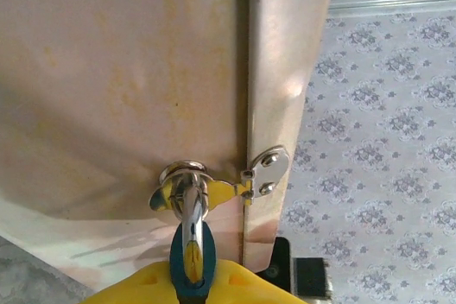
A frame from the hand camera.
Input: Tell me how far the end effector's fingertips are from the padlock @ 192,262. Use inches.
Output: 0.8 in
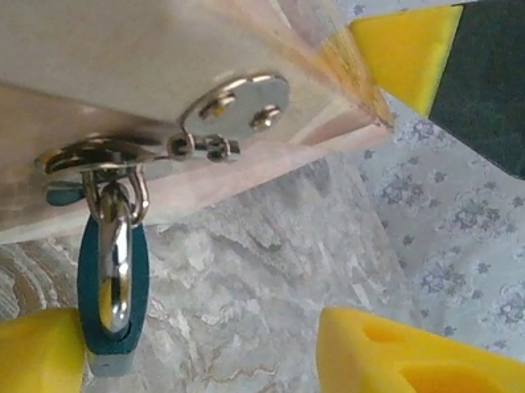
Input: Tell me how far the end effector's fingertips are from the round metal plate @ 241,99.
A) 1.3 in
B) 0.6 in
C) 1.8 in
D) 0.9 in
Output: C
